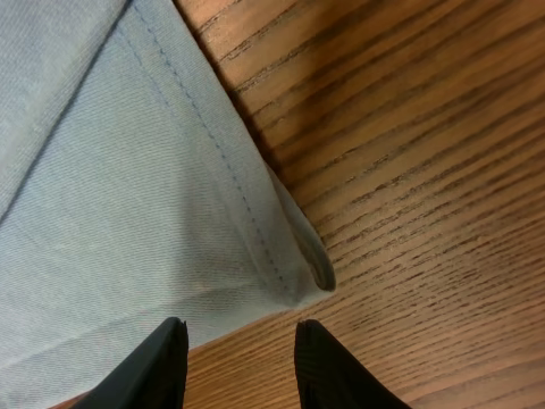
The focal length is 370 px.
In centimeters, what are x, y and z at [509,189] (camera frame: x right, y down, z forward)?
(6.5, -0.4, 10.8)

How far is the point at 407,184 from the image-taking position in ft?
0.356

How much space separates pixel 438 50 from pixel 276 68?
3.9 cm

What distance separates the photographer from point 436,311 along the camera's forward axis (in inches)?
5.08

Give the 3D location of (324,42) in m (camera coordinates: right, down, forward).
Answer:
(0.013, -0.040, 0.092)

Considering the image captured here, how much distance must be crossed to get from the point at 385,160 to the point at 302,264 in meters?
0.040

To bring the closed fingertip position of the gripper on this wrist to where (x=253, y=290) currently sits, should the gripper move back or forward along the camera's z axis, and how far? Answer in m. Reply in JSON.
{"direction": "forward", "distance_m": 0.031}

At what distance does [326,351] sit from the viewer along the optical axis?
0.073 metres

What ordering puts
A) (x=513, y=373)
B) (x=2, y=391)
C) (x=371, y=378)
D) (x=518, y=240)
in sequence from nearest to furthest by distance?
1. (x=371, y=378)
2. (x=518, y=240)
3. (x=513, y=373)
4. (x=2, y=391)

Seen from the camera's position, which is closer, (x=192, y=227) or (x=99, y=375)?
(x=192, y=227)

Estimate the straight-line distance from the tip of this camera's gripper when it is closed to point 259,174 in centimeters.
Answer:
4.5

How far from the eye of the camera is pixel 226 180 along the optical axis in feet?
0.355

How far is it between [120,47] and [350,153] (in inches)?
2.68

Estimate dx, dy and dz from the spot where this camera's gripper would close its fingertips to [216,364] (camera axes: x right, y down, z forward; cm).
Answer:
(-1.4, 3.0, 5.2)

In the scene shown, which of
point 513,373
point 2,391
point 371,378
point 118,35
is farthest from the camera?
point 2,391

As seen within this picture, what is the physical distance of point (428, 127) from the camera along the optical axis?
10.1 centimetres

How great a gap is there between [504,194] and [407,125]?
35 mm

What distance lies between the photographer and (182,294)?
13.0cm

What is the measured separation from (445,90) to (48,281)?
144 mm

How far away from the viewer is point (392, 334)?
135mm

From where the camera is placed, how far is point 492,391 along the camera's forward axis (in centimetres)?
14.5

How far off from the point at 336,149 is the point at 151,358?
0.231 ft

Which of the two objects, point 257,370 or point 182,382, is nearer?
point 182,382

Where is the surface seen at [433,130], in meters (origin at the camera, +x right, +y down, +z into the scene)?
(0.042, -0.020, 0.101)

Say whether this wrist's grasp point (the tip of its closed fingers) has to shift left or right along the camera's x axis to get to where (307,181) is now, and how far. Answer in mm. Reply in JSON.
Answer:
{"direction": "right", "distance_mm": 19}

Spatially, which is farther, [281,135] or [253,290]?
[253,290]

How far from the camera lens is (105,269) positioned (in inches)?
5.00
